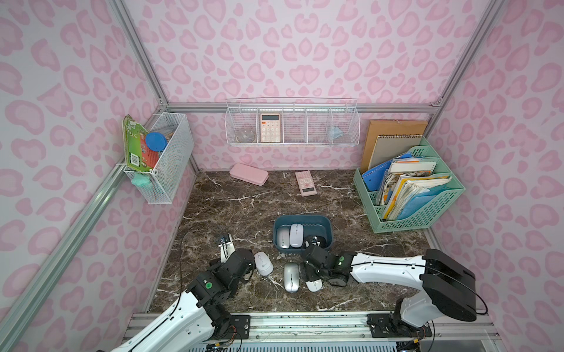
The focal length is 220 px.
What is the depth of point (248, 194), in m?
1.126
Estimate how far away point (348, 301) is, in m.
0.804
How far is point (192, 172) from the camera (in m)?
1.239
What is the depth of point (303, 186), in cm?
113.2
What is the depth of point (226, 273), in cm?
58.1
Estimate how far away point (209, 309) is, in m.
0.529
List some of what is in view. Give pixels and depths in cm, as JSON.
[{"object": "silver grey mouse", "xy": [291, 270], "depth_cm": 88.2}, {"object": "dark teal storage box", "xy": [312, 224], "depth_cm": 100.6}, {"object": "white mouse in box", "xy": [296, 230], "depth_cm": 95.9}, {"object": "white slim mouse", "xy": [314, 286], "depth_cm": 81.6}, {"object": "white round mouse", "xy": [264, 266], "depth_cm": 86.3}, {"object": "black mouse", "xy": [318, 240], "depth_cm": 95.1}]
